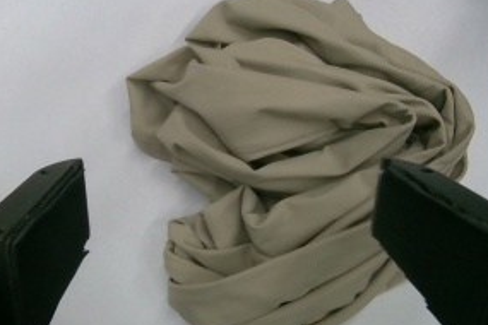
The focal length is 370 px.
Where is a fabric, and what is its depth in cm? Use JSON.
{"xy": [276, 108], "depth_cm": 19.5}
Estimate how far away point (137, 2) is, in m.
0.30
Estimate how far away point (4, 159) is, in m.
0.27
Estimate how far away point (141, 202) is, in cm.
25.4
